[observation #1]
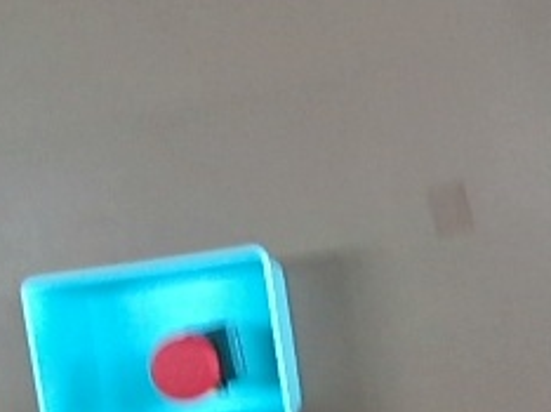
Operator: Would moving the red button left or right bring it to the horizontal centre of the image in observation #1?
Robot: Right
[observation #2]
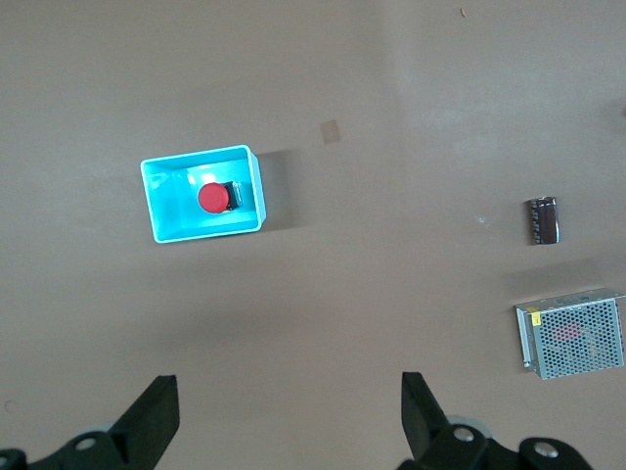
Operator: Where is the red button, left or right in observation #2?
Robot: Left
